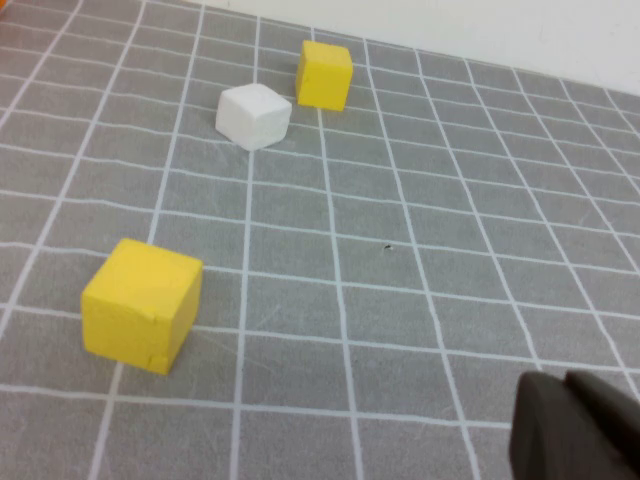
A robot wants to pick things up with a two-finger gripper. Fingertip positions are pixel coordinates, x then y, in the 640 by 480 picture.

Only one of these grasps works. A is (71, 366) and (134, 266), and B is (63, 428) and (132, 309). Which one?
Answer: A

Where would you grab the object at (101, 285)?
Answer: [[78, 301], [211, 342]]

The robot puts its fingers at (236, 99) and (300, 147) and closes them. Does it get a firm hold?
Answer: Yes

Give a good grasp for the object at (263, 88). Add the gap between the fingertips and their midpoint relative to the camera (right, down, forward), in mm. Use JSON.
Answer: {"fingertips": [[213, 107], [282, 149]], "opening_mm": 62, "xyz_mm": [-45, -85, 399]}

